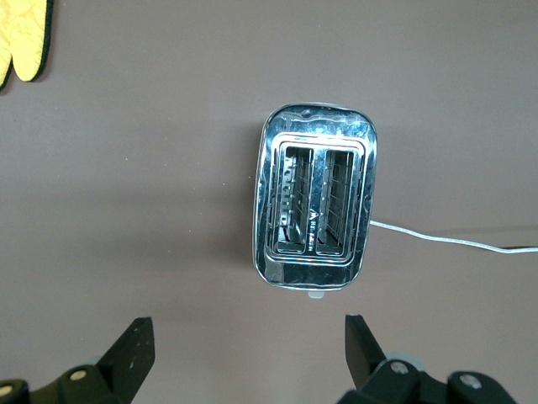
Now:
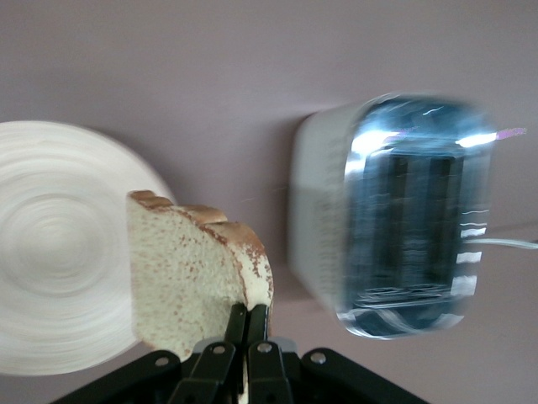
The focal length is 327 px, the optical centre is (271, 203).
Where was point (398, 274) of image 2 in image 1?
[305, 240]
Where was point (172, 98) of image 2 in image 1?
[172, 104]
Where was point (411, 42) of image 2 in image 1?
[367, 63]
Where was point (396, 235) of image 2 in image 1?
[303, 208]
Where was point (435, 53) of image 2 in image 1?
[390, 72]
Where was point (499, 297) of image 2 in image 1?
[460, 297]
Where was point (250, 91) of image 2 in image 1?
[229, 101]
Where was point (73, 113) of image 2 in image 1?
[107, 113]
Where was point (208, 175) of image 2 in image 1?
[195, 162]
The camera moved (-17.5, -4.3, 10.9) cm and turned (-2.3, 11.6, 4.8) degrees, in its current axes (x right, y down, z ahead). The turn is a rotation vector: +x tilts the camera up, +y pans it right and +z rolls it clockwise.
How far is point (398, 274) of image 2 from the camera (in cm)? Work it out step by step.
Same point in image 1: (305, 240)
Lens distortion: small
With the camera's turn undone = (305, 240) rotated by (2.3, -11.6, -4.8) degrees = (241, 227)
Shift in x = 241 − 398 = -157 px
Pixels from centre = 241 − 271 = -30 px
Depth = (focal length × move right − pixels from centre × move ahead) ÷ shift = (327 × (-17.5) − (-30) × 10.9) ÷ (-157) = (-5722.5 − (-327)) ÷ (-157) = -5395.5 ÷ (-157) = 34.4 cm
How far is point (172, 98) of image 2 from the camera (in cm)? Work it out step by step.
Same point in image 1: (172, 104)
Lens distortion: small
With the camera's turn undone = (172, 104) rotated by (2.3, -11.6, -4.8) degrees = (82, 92)
Shift in x = 82 − 172 = -90 px
Pixels from centre = 82 − 271 = -189 px
Depth = (focal length × move right − pixels from centre × move ahead) ÷ shift = (327 × (-17.5) − (-189) × 10.9) ÷ (-90) = (-5722.5 − (-2060.1)) ÷ (-90) = -3662.4 ÷ (-90) = 40.7 cm
